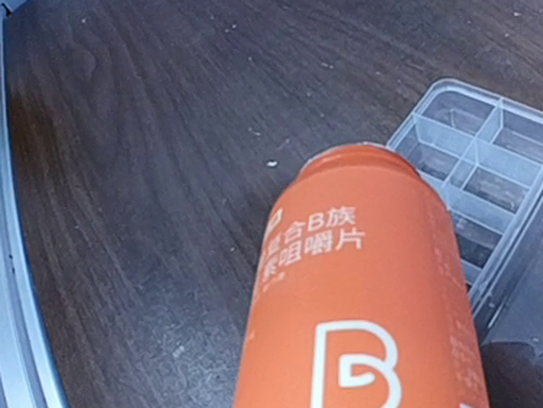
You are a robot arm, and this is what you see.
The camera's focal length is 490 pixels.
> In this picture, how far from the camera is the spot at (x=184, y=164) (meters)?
0.269 meters.
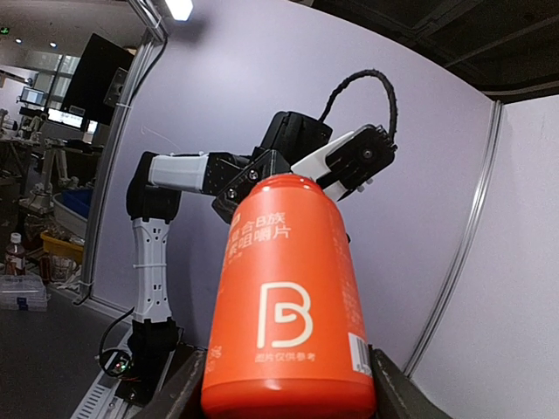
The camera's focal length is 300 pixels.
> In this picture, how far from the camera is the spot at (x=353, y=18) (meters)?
2.682 meters.
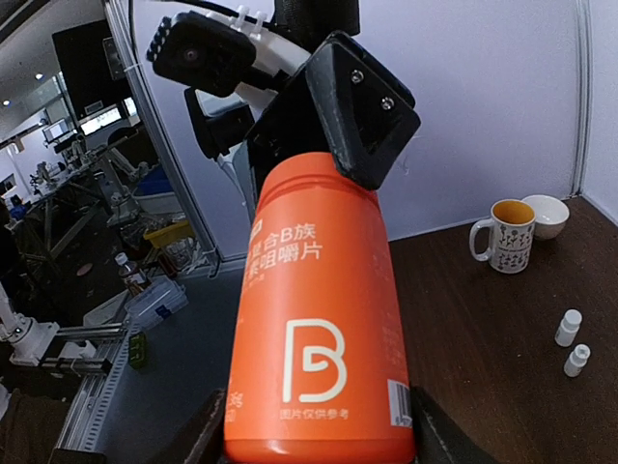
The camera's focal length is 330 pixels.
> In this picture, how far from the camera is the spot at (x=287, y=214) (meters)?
0.102 meters.
